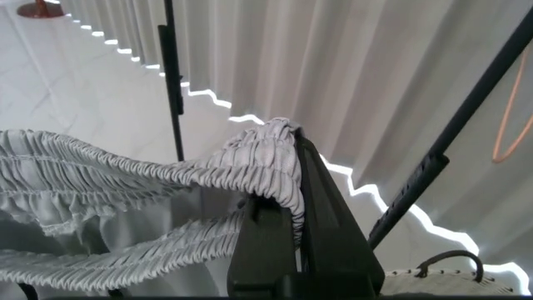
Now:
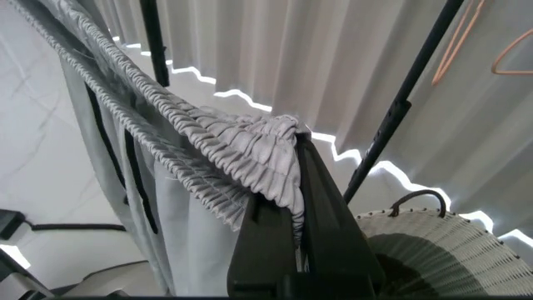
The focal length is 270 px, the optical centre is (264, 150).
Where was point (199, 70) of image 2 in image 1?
[215, 93]
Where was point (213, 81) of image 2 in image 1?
[229, 105]
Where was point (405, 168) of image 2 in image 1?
[428, 209]
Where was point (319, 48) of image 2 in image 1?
[339, 79]
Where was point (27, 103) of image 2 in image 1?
[44, 119]
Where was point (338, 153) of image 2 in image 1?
[355, 188]
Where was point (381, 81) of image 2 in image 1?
[404, 116]
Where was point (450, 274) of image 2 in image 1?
out of view
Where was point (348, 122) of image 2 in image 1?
[367, 156]
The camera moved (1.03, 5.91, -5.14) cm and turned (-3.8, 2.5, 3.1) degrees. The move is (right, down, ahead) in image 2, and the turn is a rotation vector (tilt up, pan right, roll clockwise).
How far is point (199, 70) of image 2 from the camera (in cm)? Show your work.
In image 1: (215, 93)
Lens distortion: small
With the camera's turn undone = (215, 93) rotated by (3.8, -2.5, -3.1) degrees = (198, 77)
Shift in y = 77 - 70 = 7 px, too small to triangulate
Depth: about 180.6 cm
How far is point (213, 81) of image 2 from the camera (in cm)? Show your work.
In image 1: (229, 105)
Lens distortion: small
With the camera's turn undone = (229, 105) rotated by (3.8, -2.5, -3.1) degrees = (213, 88)
Shift in y = 88 - 81 = 7 px, too small to triangulate
Depth: about 176.7 cm
